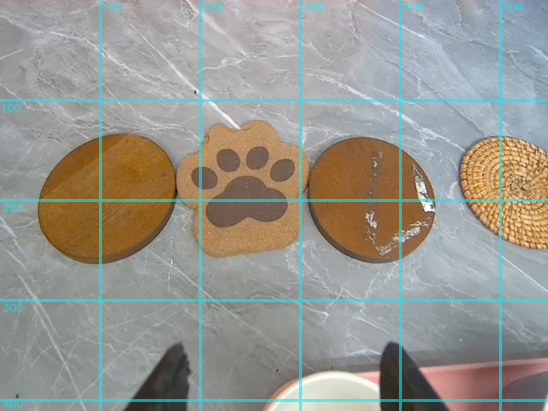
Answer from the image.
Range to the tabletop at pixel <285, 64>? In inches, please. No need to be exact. In camera coordinates, the tabletop at pixel <285, 64> has a depth of 16 inches.
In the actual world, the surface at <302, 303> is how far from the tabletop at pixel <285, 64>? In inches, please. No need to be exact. Measured point to point, the surface at <302, 303> and the tabletop at pixel <285, 64> are 9 inches apart.
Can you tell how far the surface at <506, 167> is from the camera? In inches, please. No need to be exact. Looking through the camera, the surface at <506, 167> is about 14 inches away.
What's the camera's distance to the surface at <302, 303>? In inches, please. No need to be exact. The surface at <302, 303> appears at a camera distance of 12 inches.
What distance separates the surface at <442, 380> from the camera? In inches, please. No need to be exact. The camera sees the surface at <442, 380> at a depth of 11 inches.
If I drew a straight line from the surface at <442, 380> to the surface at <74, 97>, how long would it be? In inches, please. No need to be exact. Measured point to point, the surface at <442, 380> and the surface at <74, 97> are 16 inches apart.
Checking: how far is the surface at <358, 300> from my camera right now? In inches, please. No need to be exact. The surface at <358, 300> is at a depth of 12 inches.
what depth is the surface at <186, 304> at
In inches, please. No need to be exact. The camera depth at the surface at <186, 304> is 12 inches.
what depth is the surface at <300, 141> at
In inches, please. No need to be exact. The z-distance from the camera to the surface at <300, 141> is 15 inches.
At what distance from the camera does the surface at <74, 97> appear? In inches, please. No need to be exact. The camera sees the surface at <74, 97> at a depth of 15 inches.
